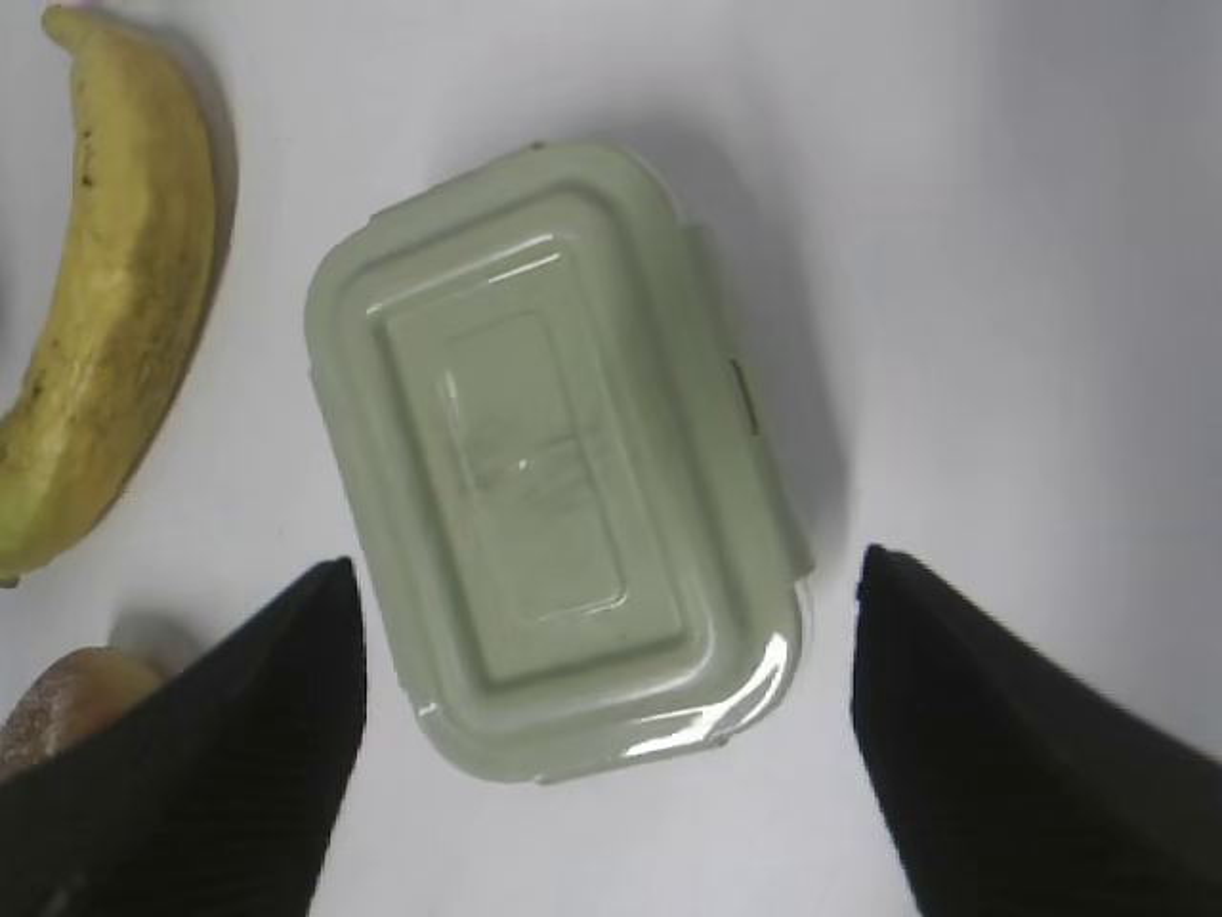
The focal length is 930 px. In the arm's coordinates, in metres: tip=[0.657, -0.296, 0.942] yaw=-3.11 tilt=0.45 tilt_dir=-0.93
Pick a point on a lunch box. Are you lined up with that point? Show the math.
Lunch box: at (562, 518)
Spot straight below the gripper: (701, 520)
Gap right in the picture ≈ -0.032 m
Gap up in the picture ≈ -0.002 m
Picture right, in the arm's axes = (cos(yaw), sin(yaw)) = (cos(-3.11), sin(-3.11)) = (-1.000, -0.032)
Picture up, in the arm's axes = (-sin(yaw), cos(yaw)) = (0.032, -1.000)
Move = gap right × picture right + gap up × picture up = -0.032 × (-1.000, -0.032) + (-0.002) × (0.032, -1.000) = (0.032, 0.003) m
New position = tip + move = (0.657, -0.296) + (0.032, 0.003) = (0.689, -0.293) m
Length of the move = √(0.032² + 0.003²) = 0.032 m
Lined up (within 0.02 m)? 0.032 ≥ 0.02, so no
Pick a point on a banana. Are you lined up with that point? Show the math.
Banana: at (105, 285)
Spot straight below the gripper: (701, 520)
Gap right in the picture ≈ -0.183 m
Gap up in the picture ≈ 0.056 m
Picture right, in the arm's axes = (cos(yaw), sin(yaw)) = (cos(-3.11), sin(-3.11)) = (-1.000, -0.032)
Picture up, in the arm's axes = (-sin(yaw), cos(yaw)) = (0.032, -1.000)
Move = gap right × picture right + gap up × picture up = -0.183 × (-1.000, -0.032) + 0.056 × (0.032, -1.000) = (0.185, -0.050) m
New position = tip + move = (0.657, -0.296) + (0.185, -0.050) = (0.842, -0.346) m
Length of the move = √(0.185² + (-0.050)²) = 0.192 m
Lined up (within 0.02 m)? 0.192 ≥ 0.02, so no
